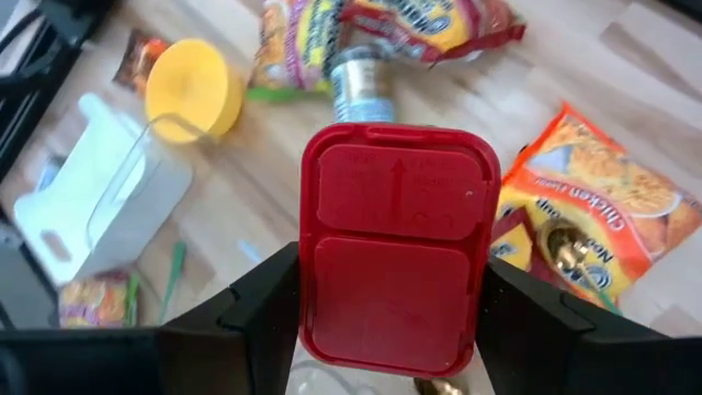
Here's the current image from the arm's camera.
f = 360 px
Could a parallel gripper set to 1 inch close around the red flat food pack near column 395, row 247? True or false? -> false
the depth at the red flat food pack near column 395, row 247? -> about 0.088 meters
